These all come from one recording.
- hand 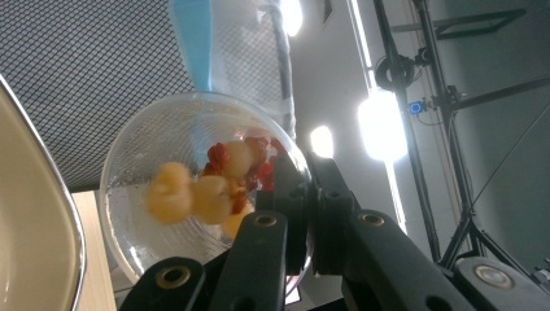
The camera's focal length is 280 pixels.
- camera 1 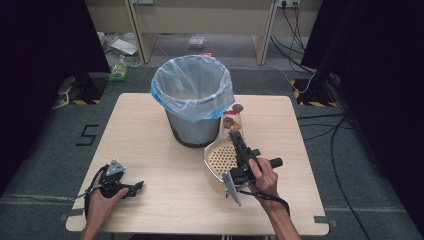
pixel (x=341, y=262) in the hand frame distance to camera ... 0.079 m
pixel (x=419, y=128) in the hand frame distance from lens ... 1.459 m
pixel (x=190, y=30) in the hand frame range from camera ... 0.167 m
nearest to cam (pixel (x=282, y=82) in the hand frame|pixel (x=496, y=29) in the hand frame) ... Pixel (x=282, y=82) in the hand frame
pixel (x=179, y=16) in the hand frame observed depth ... 0.166 m
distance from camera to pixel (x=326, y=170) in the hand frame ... 0.094 m
